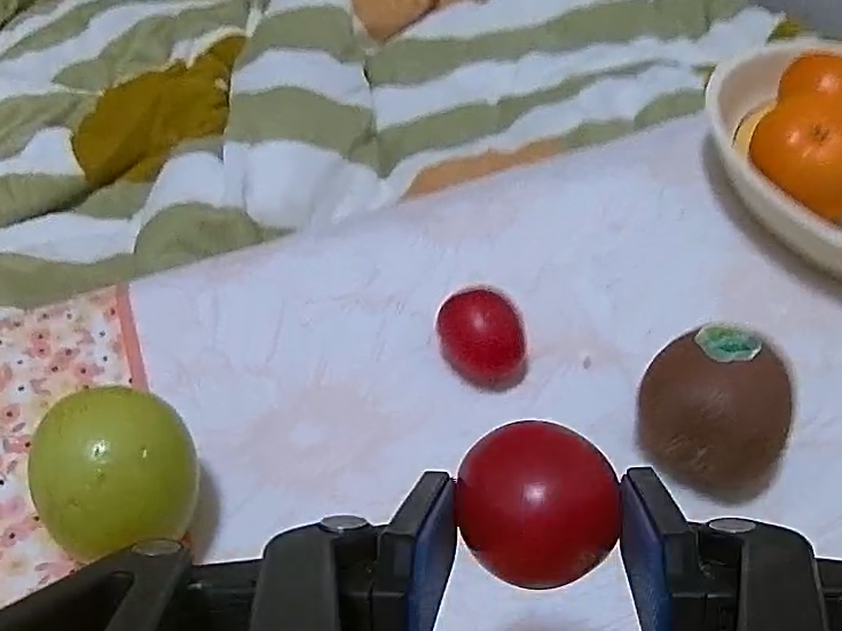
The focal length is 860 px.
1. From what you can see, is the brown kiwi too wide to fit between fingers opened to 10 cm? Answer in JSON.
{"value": false}
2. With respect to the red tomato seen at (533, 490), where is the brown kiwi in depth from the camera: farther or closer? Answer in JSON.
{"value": "farther"}
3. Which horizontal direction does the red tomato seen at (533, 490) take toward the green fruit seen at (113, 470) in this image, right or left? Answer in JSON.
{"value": "left"}
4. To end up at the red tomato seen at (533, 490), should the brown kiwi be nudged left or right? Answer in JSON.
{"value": "left"}
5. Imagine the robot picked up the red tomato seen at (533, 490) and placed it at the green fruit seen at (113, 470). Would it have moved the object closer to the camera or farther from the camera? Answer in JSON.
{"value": "farther"}
